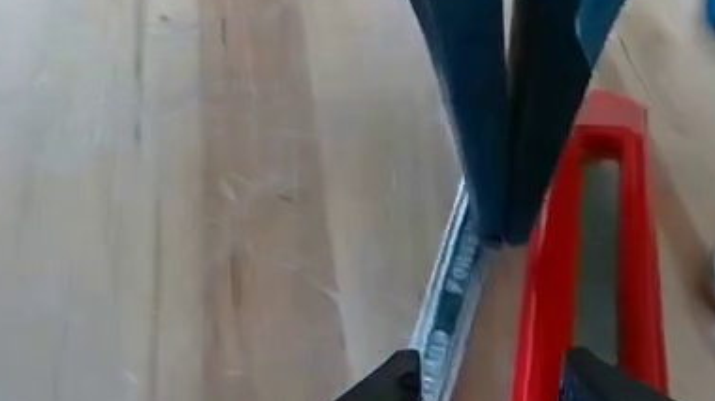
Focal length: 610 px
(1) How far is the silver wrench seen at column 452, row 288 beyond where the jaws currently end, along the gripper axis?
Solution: 17 millimeters
